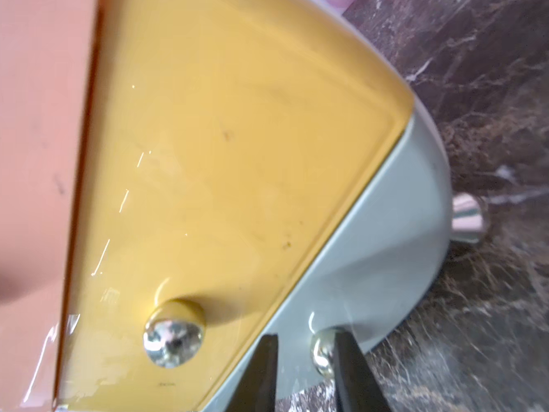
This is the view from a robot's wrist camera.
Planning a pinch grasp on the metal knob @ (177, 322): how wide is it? 0.9 inches.
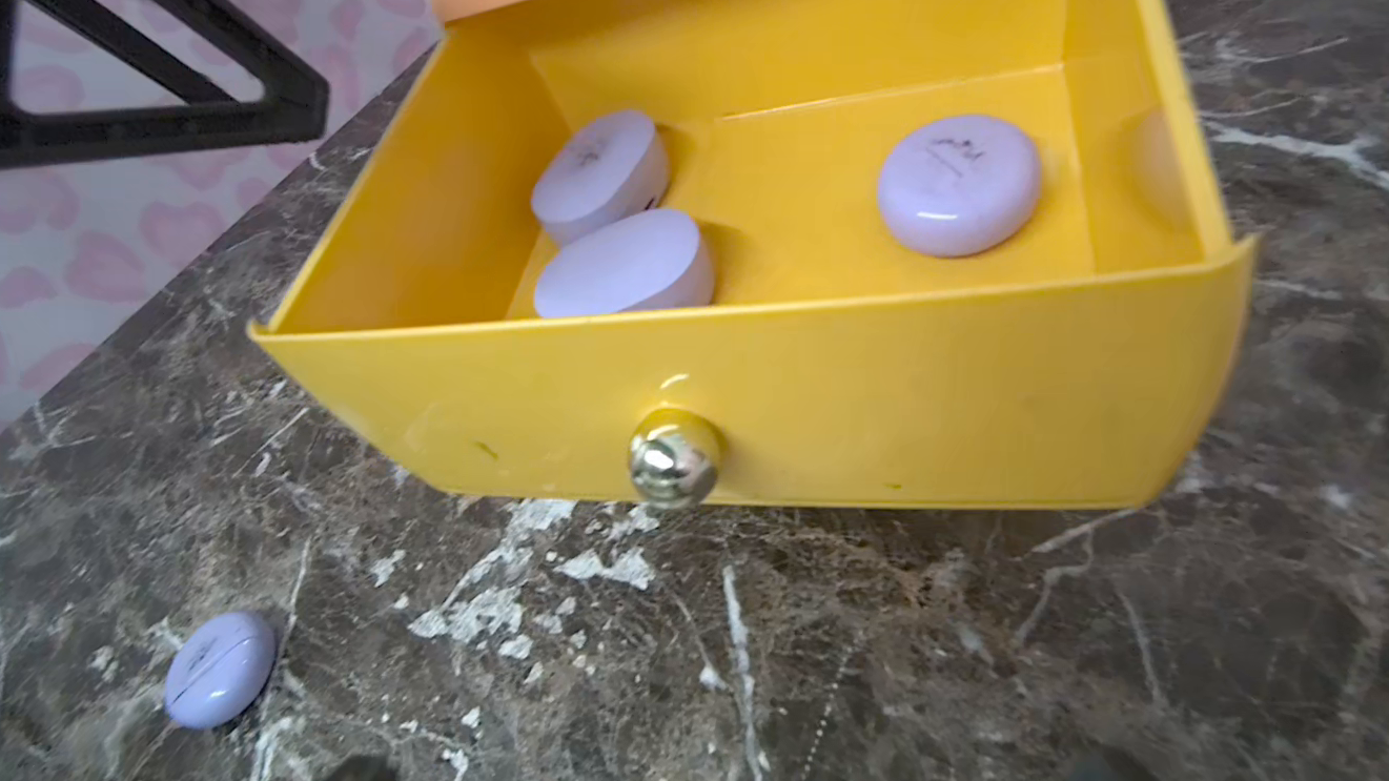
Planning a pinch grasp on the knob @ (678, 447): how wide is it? 0.8 inches.
